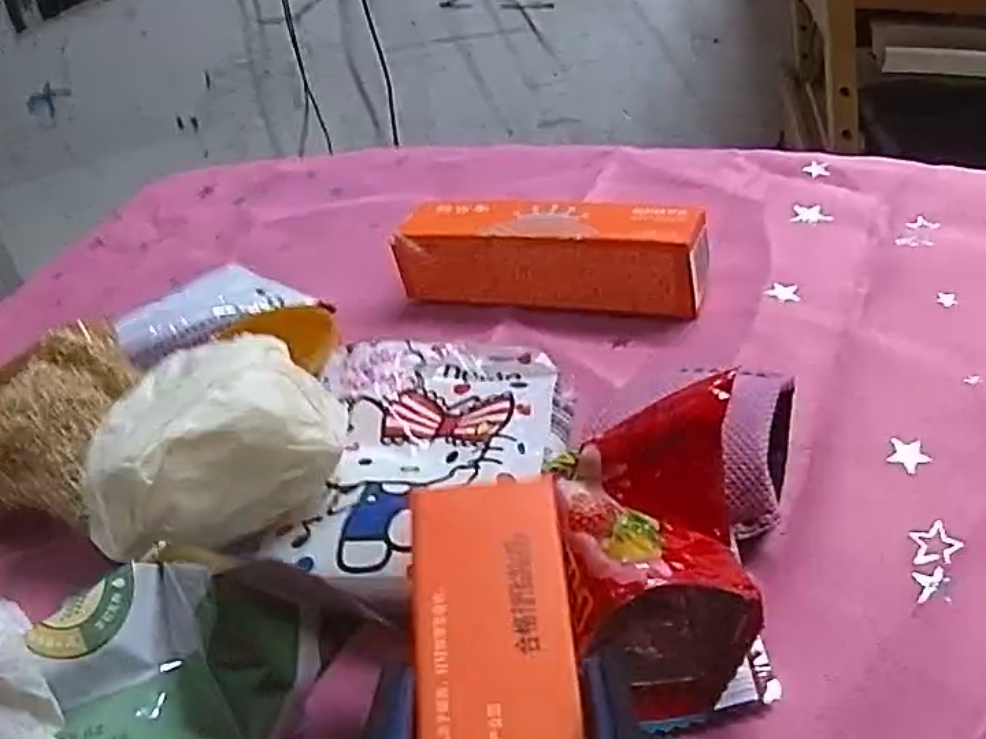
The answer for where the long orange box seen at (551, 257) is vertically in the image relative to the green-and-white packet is up.
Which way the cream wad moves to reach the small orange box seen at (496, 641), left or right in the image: right.
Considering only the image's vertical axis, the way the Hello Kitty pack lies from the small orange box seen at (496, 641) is up.
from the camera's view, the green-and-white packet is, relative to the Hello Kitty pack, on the left.
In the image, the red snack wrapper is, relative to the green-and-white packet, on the right.
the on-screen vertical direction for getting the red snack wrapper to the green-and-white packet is down
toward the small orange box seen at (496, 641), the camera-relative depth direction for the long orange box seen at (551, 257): closer
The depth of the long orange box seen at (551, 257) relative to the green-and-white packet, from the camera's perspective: farther.
